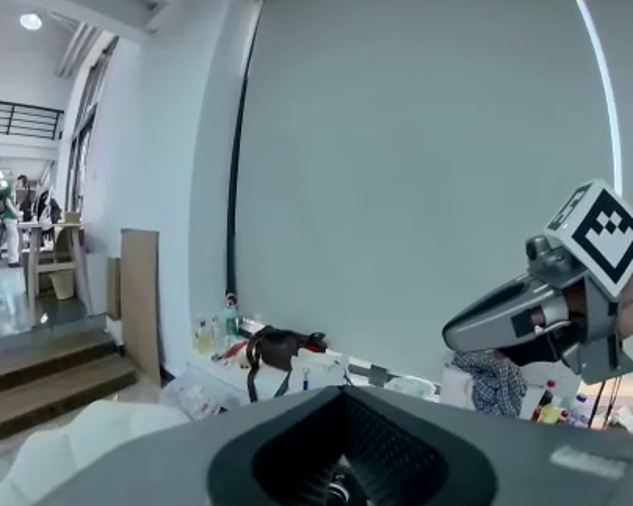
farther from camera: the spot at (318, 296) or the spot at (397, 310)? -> spot at (318, 296)
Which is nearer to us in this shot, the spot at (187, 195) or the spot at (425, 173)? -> spot at (425, 173)
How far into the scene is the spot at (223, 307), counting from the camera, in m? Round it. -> 1.24
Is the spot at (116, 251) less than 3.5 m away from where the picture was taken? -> Yes
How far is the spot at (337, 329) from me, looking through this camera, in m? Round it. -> 1.04
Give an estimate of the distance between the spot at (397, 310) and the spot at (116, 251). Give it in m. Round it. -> 2.07
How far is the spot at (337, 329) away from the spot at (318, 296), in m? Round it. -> 0.17
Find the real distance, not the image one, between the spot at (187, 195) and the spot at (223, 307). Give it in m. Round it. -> 0.62
